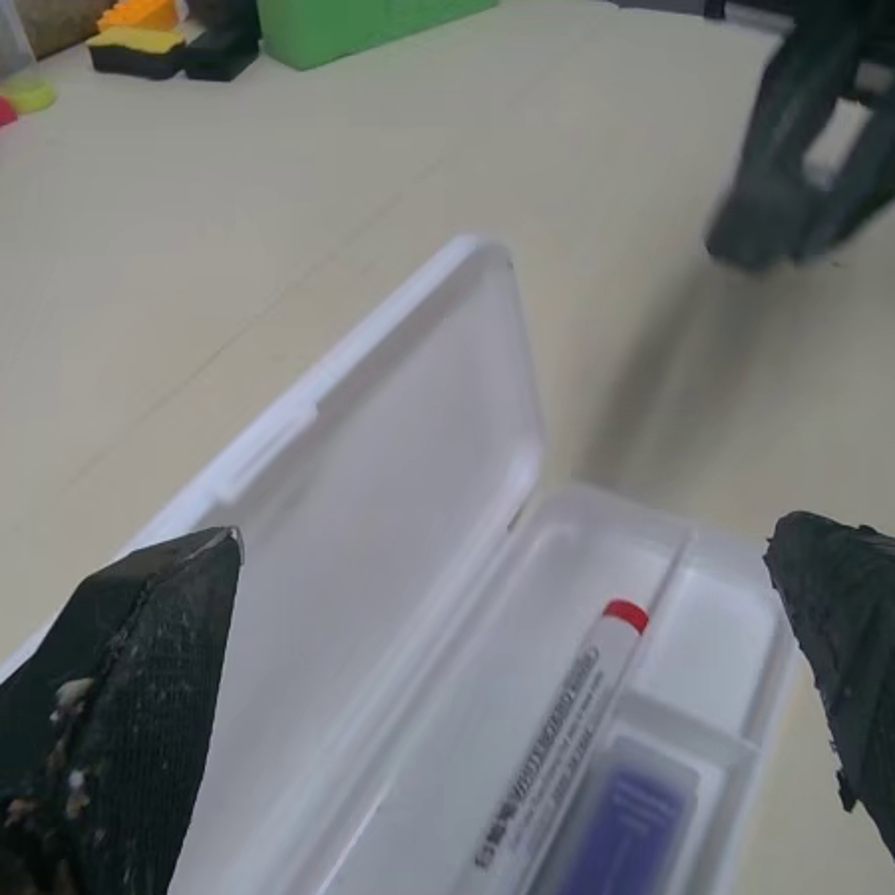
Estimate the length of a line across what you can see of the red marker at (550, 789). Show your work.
Real span ≈ 1.6 cm
Endpoints: (517, 772), (570, 799)
Span in pixels = sqrt((570 - 517)^2 + (799 - 772)^2) = 59 px
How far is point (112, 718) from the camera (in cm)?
6.5
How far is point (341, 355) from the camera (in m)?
0.180
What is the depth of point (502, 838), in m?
0.198
